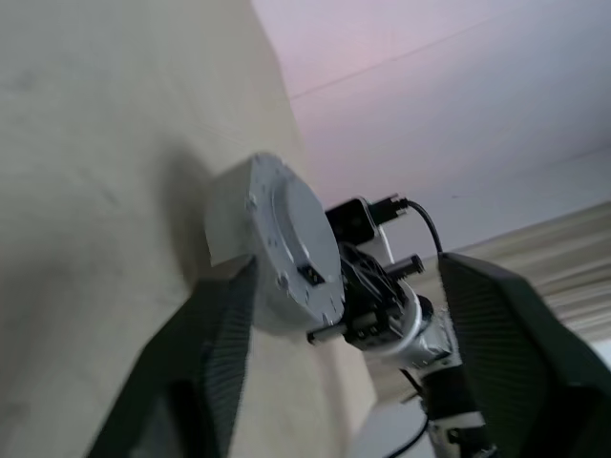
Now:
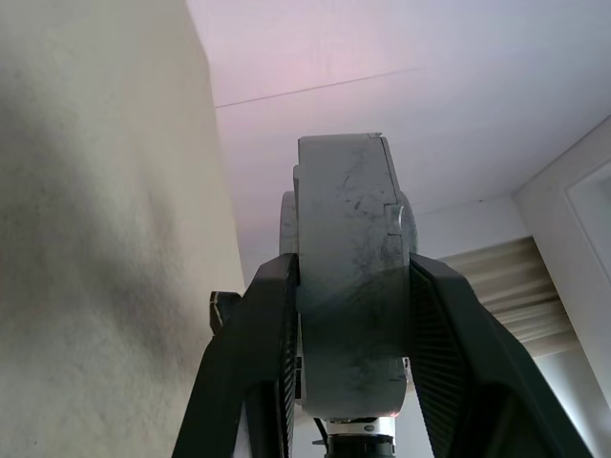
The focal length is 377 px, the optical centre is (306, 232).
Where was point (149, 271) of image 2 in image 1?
hidden
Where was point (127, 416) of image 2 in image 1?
[265, 359]
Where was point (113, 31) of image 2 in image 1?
[210, 53]
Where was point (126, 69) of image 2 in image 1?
[223, 83]
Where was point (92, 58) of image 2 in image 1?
[201, 79]
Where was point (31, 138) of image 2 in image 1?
[177, 148]
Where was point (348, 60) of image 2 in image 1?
[416, 34]
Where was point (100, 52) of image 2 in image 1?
[205, 73]
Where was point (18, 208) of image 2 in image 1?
[179, 199]
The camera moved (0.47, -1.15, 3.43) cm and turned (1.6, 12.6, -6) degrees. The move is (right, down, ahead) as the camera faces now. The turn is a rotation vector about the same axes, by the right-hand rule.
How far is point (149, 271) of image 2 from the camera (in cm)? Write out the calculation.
Same point in image 1: hidden, so can't triangulate
Depth by eye ≈ 25.0 cm
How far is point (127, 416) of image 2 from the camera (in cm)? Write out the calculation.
Same point in image 1: (265, 359)
Lens distortion: small
With the camera's turn undone = (265, 359) rotated by (-1.6, -12.6, 6) degrees = (162, 368)
Parallax in y = 368 - 416 = -48 px
Pixels from centre = 368 - 232 = 136 px
Depth = (focal length · move down - pixels from centre · move ahead) / parallax = (377 · (-1.15) - 136 · 3.43) / (-48) = (-433.55 - 466.48) / (-48) = -900.03 / (-48) = 18.8 cm
